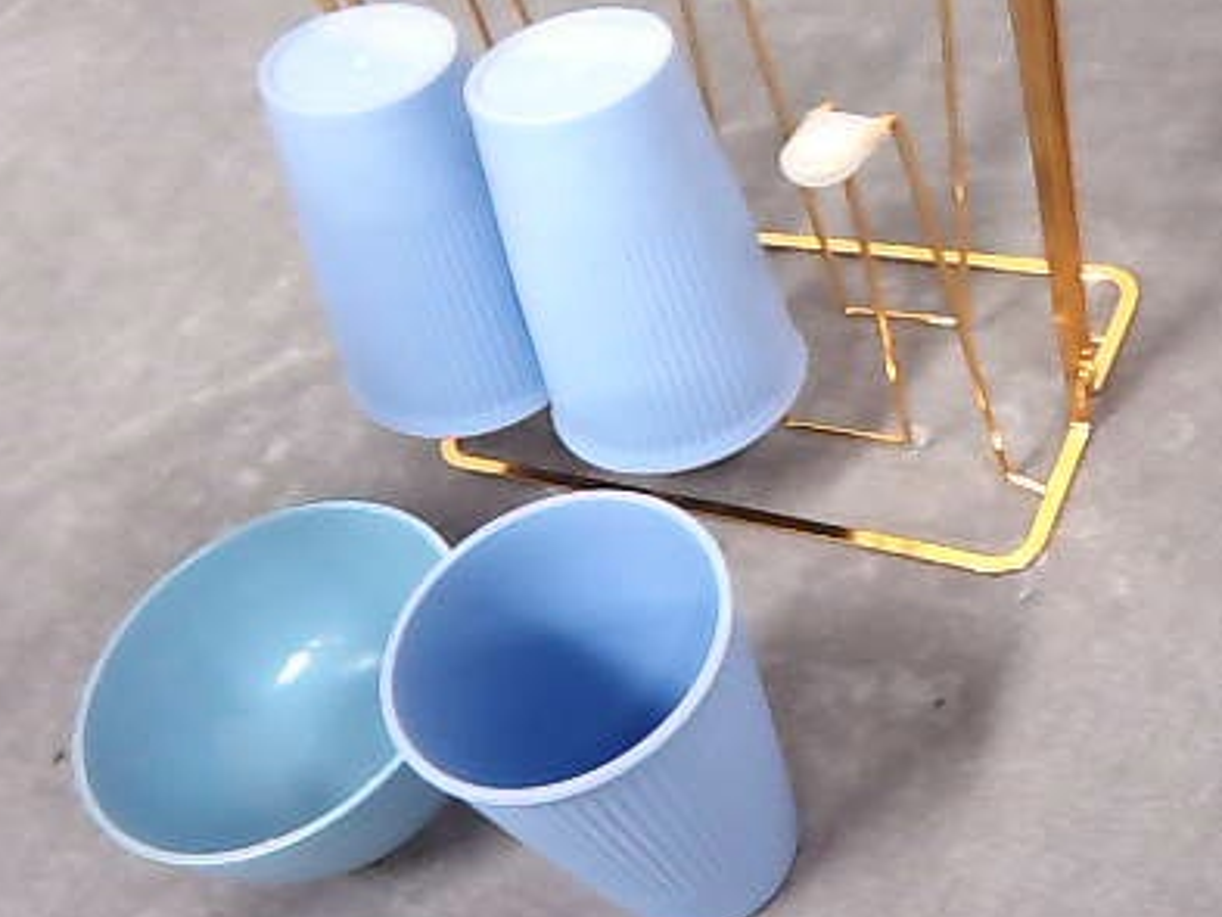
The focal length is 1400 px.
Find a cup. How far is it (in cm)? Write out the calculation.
Pixel: (595, 707)
Opposite edges: (433, 569), (794, 801)
Apparent size = sqrt((794 - 433)^2 + (801 - 569)^2) = 429 px
Actual size ≈ 10.8 cm
Distance from the camera = focal length * actual size / apparent size = 1400 * 10.8 / 429 = 35.2 cm
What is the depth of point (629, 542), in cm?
33.6
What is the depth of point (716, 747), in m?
0.310
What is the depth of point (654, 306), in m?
0.380
